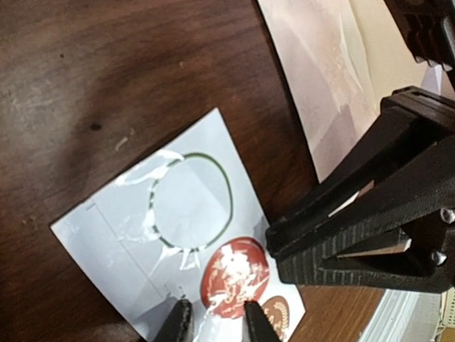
Query: Operator question: how far should I jog the arm left/right and up/down to center on the pale cream envelope seen at <345, 55>?
Result: 0.081 meters to the right / 0.069 meters up
Query: remaining fingertip advance to the pale cream envelope seen at <345, 55>?
Result: 0.127 meters
Query: I need the distance between the fingertips and the red wax-seal sticker seen at <236, 273>.
Result: 0.021 meters
